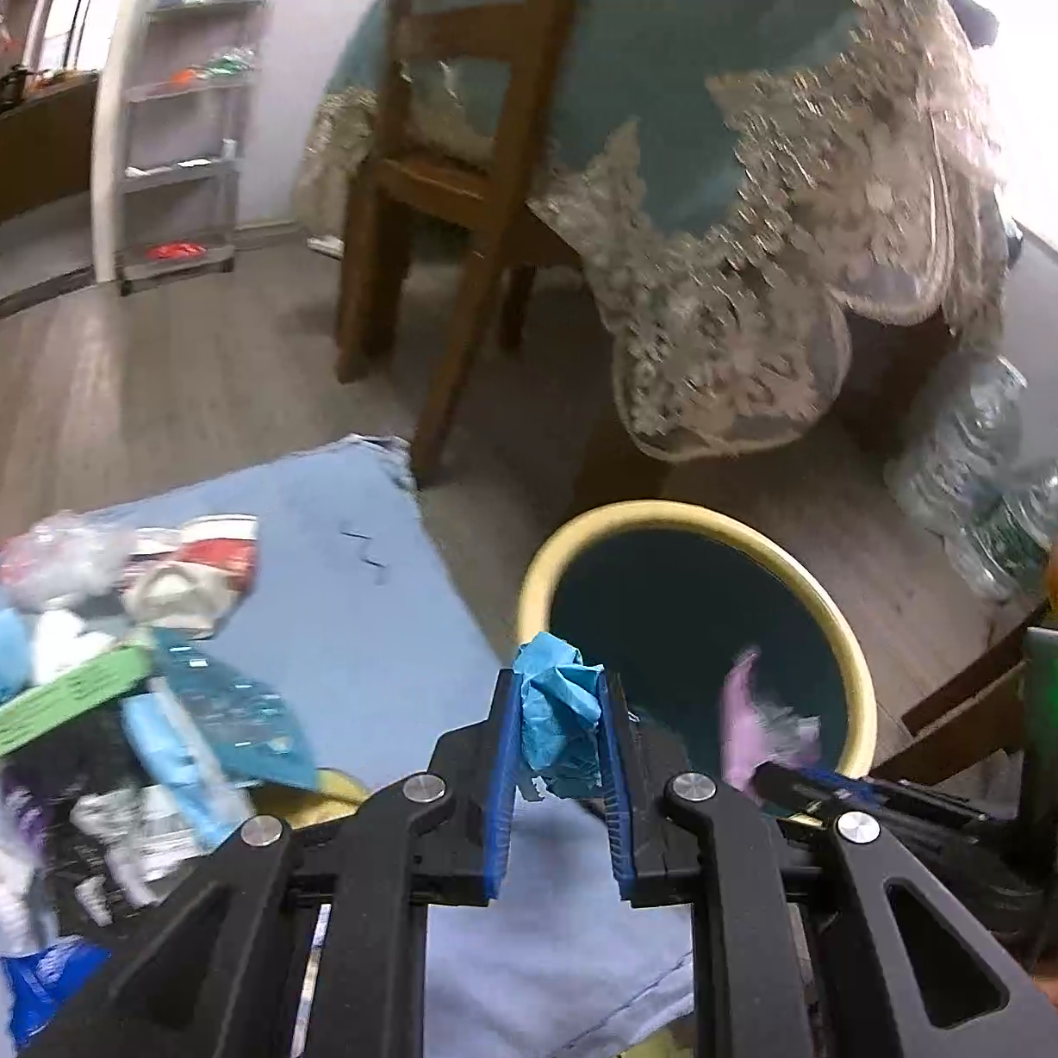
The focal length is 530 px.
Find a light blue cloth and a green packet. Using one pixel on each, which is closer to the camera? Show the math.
Light blue cloth: pixel (558, 699), depth ≈ 11.2 cm
Green packet: pixel (108, 675), depth ≈ 15.8 cm
Depths: 11.2 < 15.8
Closer to the camera: light blue cloth
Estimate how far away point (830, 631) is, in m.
0.371
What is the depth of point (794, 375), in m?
0.343
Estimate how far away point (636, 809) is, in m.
0.072
